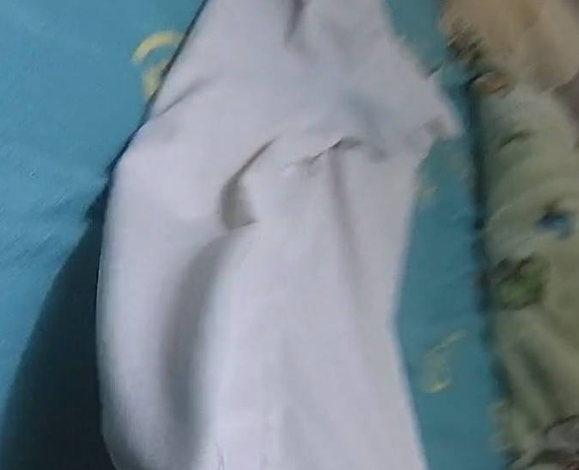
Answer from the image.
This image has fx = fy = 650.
Report the depth value at the spot at pixel (92, 231).
Answer: ~11.5 in
Report the depth value at the spot at pixel (428, 469).
Answer: ~22.6 in
Report the depth value at the spot at pixel (522, 272).
Answer: ~30.4 in
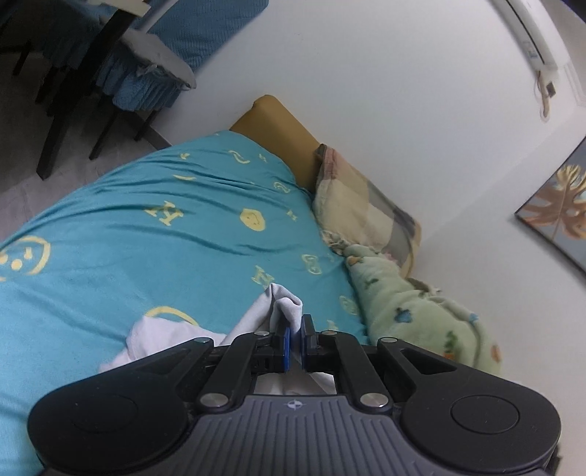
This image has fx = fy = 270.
Report the depth value at the spot at pixel (223, 244).
Answer: ~16.2 in
Report the depth value at the spot at pixel (330, 399).
Answer: ~2.4 in
Report the depth value at the spot at pixel (490, 358).
Answer: ~20.8 in
